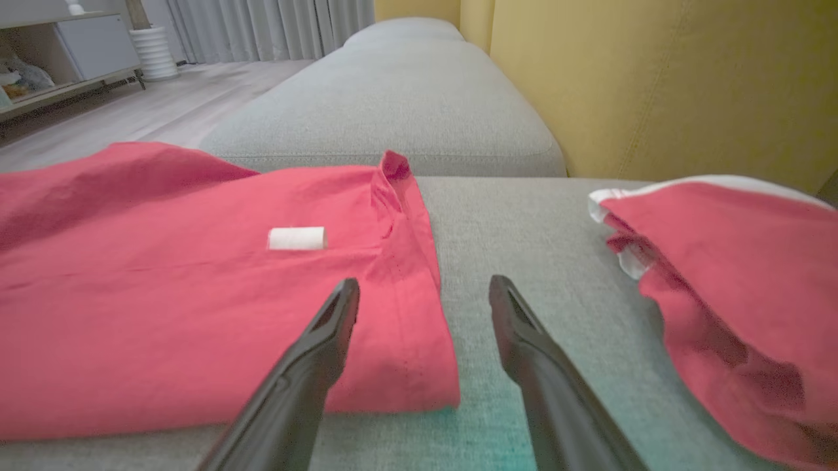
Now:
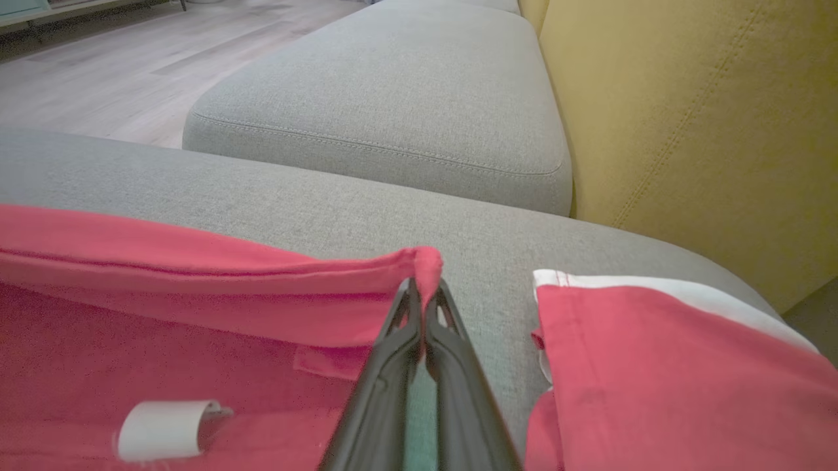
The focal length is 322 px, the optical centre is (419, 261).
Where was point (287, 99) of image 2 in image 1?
[289, 128]
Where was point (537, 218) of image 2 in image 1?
[555, 180]
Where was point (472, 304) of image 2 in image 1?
[539, 237]
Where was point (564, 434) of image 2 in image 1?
[685, 278]
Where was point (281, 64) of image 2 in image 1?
[273, 102]
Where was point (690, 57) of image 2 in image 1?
[649, 25]
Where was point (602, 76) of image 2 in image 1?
[568, 66]
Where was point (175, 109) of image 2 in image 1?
hidden
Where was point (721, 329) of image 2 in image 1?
[762, 199]
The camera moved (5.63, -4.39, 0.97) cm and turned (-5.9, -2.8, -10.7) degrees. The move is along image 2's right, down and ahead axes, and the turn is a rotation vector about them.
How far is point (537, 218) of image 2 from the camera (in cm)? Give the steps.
In image 1: (555, 180)
Lens distortion: small
Corrected for the turn = (555, 180) rotated by (5.9, 2.8, 10.7) degrees = (595, 171)
Shift in x = 595 - 537 = 58 px
Pixels from centre = 595 - 419 = 176 px
Depth = (focal length * move right - pixels from centre * move ahead) / shift = (322 * 5.63 - 176 * 0.97) / 58 = (1812.86 - 170.72) / 58 = 1642.14 / 58 = 28.3 cm
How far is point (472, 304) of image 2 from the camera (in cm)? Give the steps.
In image 1: (539, 237)
Lens distortion: small
Corrected for the turn = (539, 237) rotated by (5.9, 2.8, 10.7) degrees = (564, 228)
Shift in x = 564 - 472 = 92 px
Pixels from centre = 564 - 419 = 145 px
Depth = (focal length * move right - pixels from centre * move ahead) / shift = (322 * 5.63 - 145 * 0.97) / 92 = (1812.86 - 140.65) / 92 = 1672.21 / 92 = 18.2 cm
